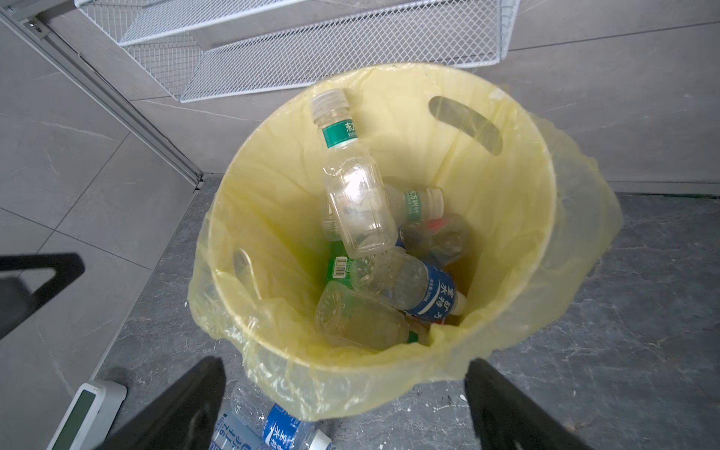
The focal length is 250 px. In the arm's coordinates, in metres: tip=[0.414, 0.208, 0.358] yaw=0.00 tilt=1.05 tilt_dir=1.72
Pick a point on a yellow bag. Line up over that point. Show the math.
Yellow bag: at (351, 374)
Spot straight below the gripper: (363, 375)
Error right in the picture: about -0.006 m
Error up in the picture: about 0.001 m
Picture right, in the arm's axes = (cos(yaw), sin(yaw)) = (cos(0.00), sin(0.00)) = (1.000, 0.000)
Picture up, in the arm's axes = (-sin(yaw), cos(yaw)) = (0.000, 1.000)
Move = error right * picture right + error up * picture up = -0.006 * (1.000, 0.000) + 0.001 * (0.000, 1.000) = (-0.006, 0.001) m
Target = tip + move = (0.414, 0.208) + (-0.006, 0.001) = (0.408, 0.209) m
Length of the move = sqrt((-0.006)^2 + 0.001^2) = 0.006 m
Lined up already (within 0.02 m)? 0.006 < 0.02, so yes
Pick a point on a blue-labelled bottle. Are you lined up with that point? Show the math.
Blue-labelled bottle: at (426, 292)
Spot straight below the gripper: (363, 375)
Error right in the picture: about 0.048 m
Error up in the picture: about 0.083 m
Picture right, in the arm's axes = (cos(yaw), sin(yaw)) = (cos(0.00), sin(0.00)) = (1.000, 0.000)
Picture up, in the arm's axes = (-sin(yaw), cos(yaw)) = (0.000, 1.000)
Move = error right * picture right + error up * picture up = 0.048 * (1.000, 0.000) + 0.083 * (0.000, 1.000) = (0.048, 0.083) m
Target = tip + move = (0.414, 0.208) + (0.048, 0.083) = (0.462, 0.291) m
Length of the move = sqrt(0.048^2 + 0.083^2) = 0.096 m
Lined up (within 0.02 m)? 0.096 >= 0.02, so no
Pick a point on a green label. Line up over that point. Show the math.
Green label: at (341, 133)
Spot straight below the gripper: (363, 375)
Error right in the picture: about -0.016 m
Error up in the picture: about 0.201 m
Picture right, in the arm's axes = (cos(yaw), sin(yaw)) = (cos(0.00), sin(0.00)) = (1.000, 0.000)
Picture up, in the arm's axes = (-sin(yaw), cos(yaw)) = (0.000, 1.000)
Move = error right * picture right + error up * picture up = -0.016 * (1.000, 0.000) + 0.201 * (0.000, 1.000) = (-0.016, 0.201) m
Target = tip + move = (0.414, 0.208) + (-0.016, 0.201) = (0.398, 0.409) m
Length of the move = sqrt((-0.016)^2 + 0.201^2) = 0.202 m
Lined up already (within 0.02 m)? 0.202 >= 0.02, so no
